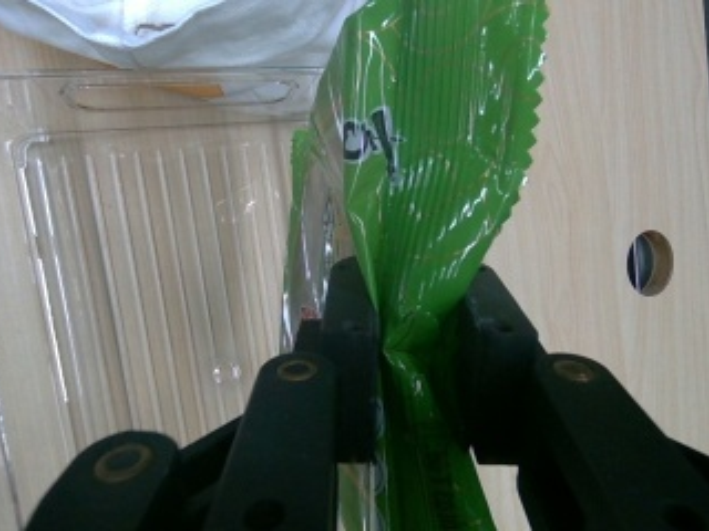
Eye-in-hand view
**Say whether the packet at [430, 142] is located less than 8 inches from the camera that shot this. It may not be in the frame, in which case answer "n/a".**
yes

